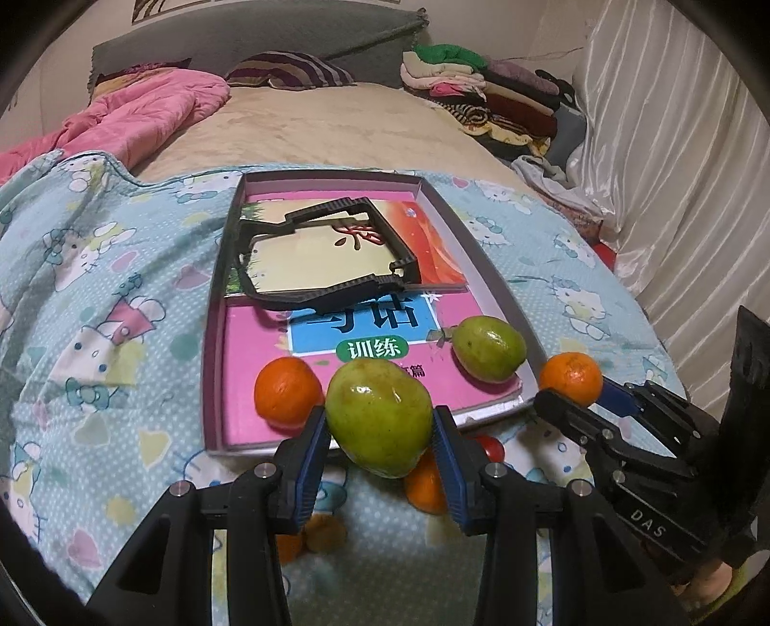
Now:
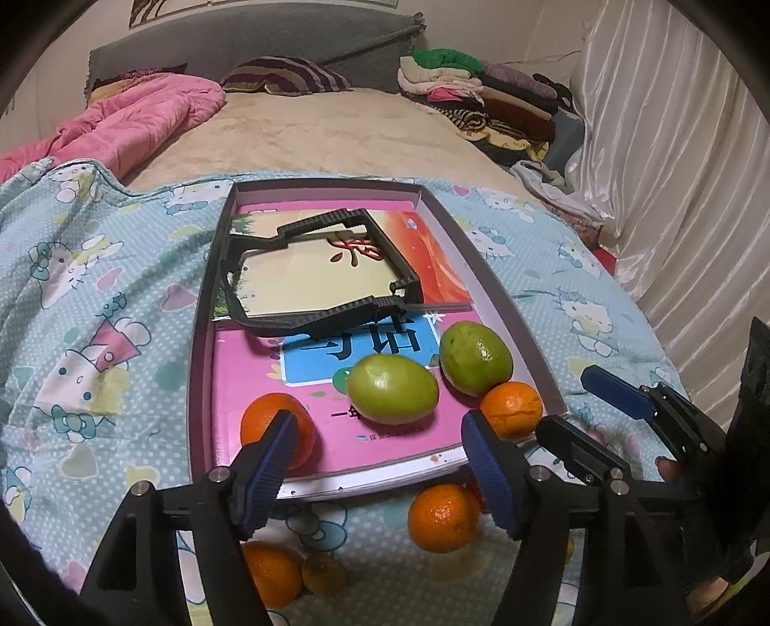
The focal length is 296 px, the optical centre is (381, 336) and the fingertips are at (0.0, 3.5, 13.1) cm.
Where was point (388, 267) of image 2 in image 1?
[388, 250]
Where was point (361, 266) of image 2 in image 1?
[363, 249]
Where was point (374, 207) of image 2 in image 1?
[376, 197]
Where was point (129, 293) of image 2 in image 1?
[145, 273]
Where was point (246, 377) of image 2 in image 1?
[256, 347]
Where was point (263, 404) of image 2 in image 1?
[272, 371]
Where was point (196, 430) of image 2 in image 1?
[208, 396]
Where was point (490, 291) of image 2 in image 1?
[485, 274]
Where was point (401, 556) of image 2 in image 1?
[398, 517]
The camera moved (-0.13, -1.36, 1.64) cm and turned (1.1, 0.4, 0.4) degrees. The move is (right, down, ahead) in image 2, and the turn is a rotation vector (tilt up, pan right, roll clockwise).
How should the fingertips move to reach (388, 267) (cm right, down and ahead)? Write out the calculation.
In image 1: (388, 250)
Lens distortion: too large to triangulate
Estimated depth ~ 24.6 cm
Right of the camera ~ 0.5 cm
Down from the camera ~ -5.9 cm
From the fingertips = (right, down, depth) - fingertips = (0.5, -5.9, 24.6) - (0.0, 3.5, 13.1) = (0.5, -9.4, 11.5) cm
Would the fingertips close on that exact spot? no
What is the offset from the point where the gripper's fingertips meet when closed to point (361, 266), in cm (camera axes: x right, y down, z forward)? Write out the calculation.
In image 1: (363, 249)
Lens distortion: small
Corrected for the turn = (363, 249) rotated by (-1.1, -0.4, -0.4) degrees = (360, 255)
Shift in y = 255 - 266 = -11 px
Pixels from centre = 255 - 336 = -81 px
Depth = (focal length * move down - pixels from centre * move ahead) / shift = (296 * (-1.36) - (-81) * 1.64) / (-11) = (-402.56 - (-132.84)) / (-11) = -269.72 / (-11) = 24.5 cm
Right of the camera ~ -1.7 cm
Down from the camera ~ -6.0 cm
From the fingertips = (right, down, depth) - fingertips = (-1.7, -6.0, 24.5) - (0.0, 3.5, 13.1) = (-1.7, -9.5, 11.4) cm
Would the fingertips close on that exact spot? no
